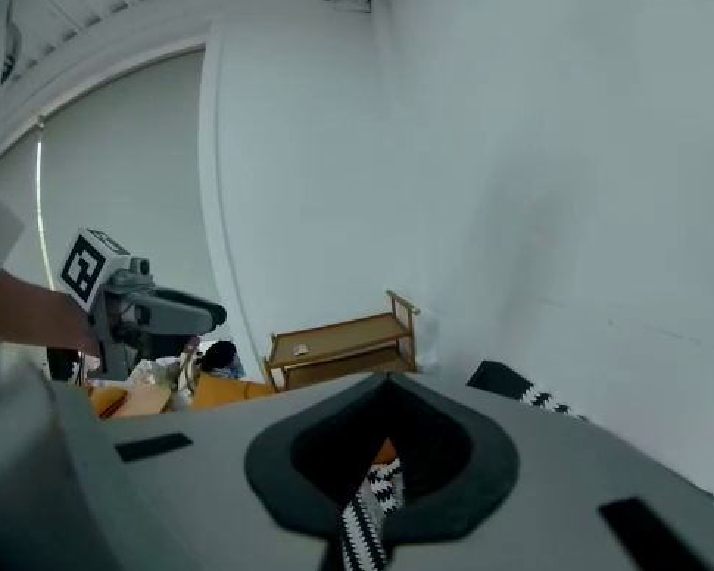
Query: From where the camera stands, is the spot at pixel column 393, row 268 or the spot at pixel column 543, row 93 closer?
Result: The spot at pixel column 543, row 93.
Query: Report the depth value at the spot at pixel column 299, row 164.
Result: 108.8 centimeters.
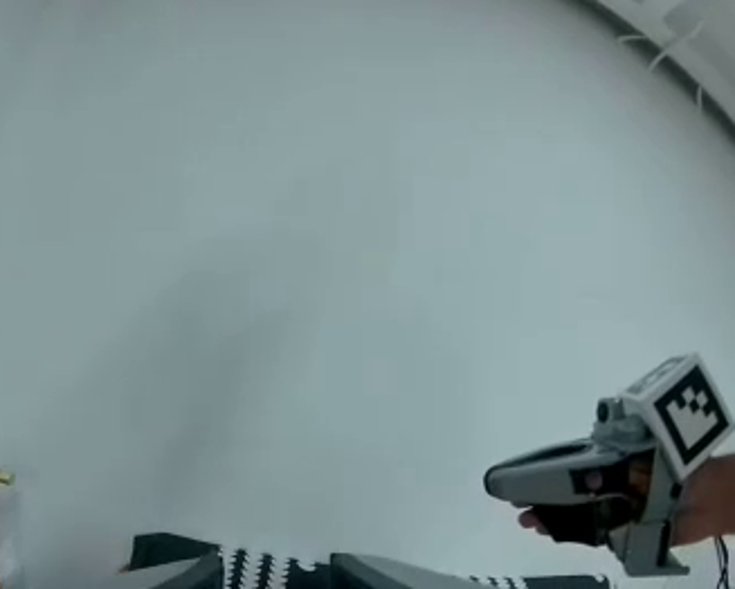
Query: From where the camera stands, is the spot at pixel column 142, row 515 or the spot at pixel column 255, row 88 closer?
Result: The spot at pixel column 142, row 515.
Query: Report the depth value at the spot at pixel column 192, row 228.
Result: 76.8 centimeters.
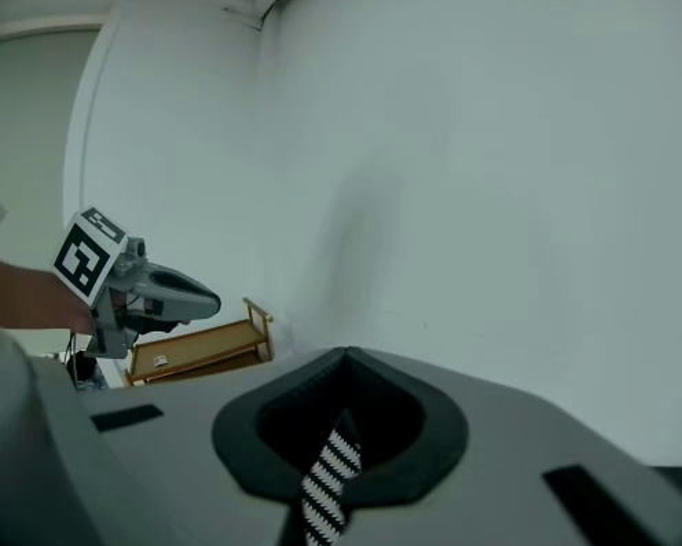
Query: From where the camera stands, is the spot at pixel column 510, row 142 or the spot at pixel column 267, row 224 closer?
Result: The spot at pixel column 510, row 142.
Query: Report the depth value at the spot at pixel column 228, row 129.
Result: 96.3 centimeters.
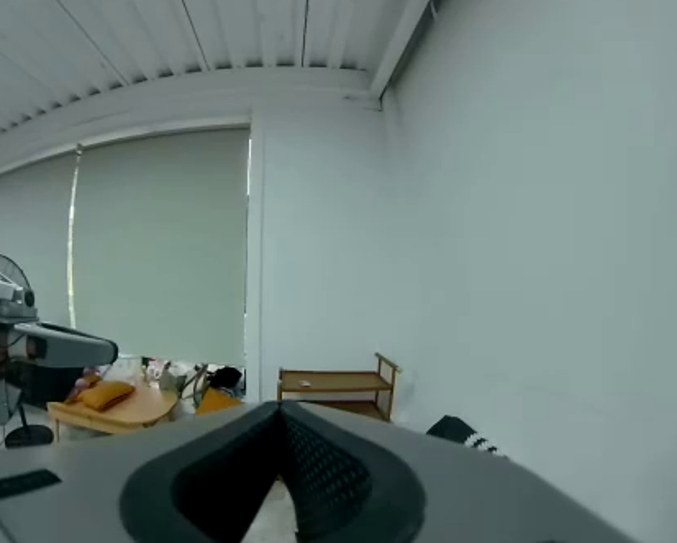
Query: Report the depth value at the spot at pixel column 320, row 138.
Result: 183.9 centimeters.
